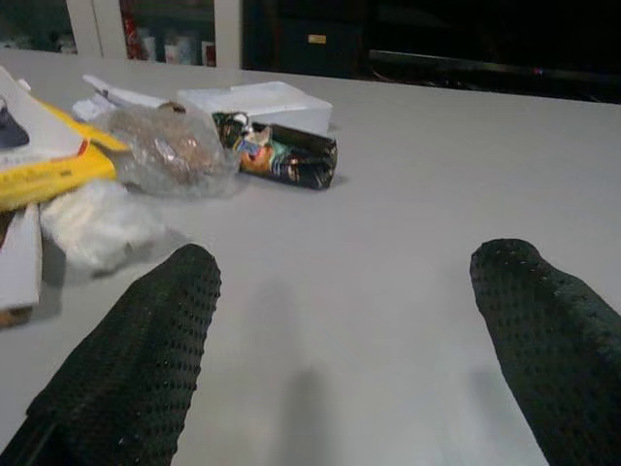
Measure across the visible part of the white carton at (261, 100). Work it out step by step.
Real size: about 15.4 cm
Opposite edges: (198, 89), (330, 113)
Size in pixels = sqrt((330 - 198)^2 + (113 - 89)^2) = 134 px
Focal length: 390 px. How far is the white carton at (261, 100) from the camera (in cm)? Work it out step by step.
Distance = focal length * real size / size in pixels = 390 * 15.4 / 134 = 44.8 cm
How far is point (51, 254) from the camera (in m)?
0.235
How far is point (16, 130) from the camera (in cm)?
30.2
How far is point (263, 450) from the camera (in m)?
0.151
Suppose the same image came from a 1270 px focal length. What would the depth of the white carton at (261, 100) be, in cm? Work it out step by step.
Distance = focal length * real size / size in pixels = 1270 * 15.4 / 134 = 146.0 cm
